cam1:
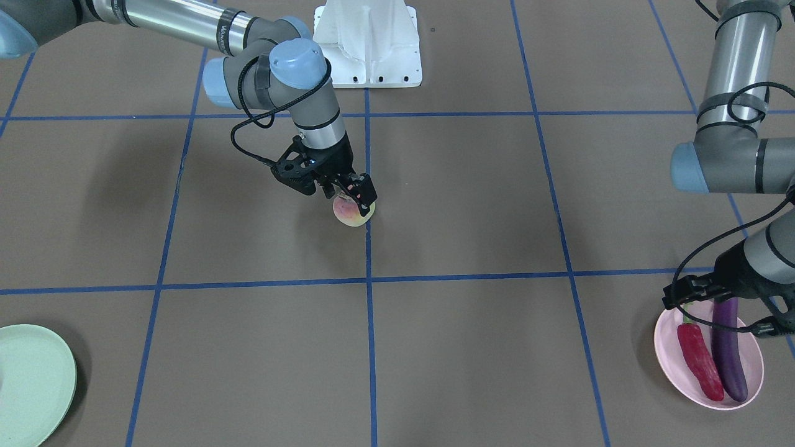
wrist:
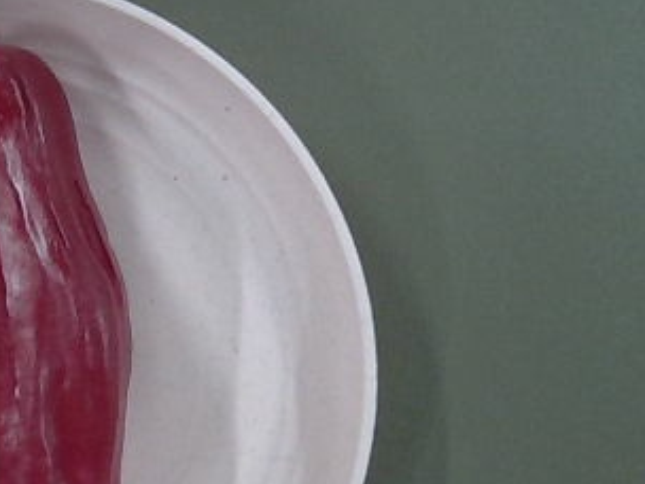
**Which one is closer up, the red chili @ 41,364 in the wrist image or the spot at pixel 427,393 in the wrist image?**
The red chili @ 41,364 in the wrist image is closer to the camera.

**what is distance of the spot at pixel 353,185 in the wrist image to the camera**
Maybe 0.267 meters.

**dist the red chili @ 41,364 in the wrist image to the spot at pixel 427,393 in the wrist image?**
0.103 meters or so.

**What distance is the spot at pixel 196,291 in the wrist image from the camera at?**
About 0.255 meters from the camera.

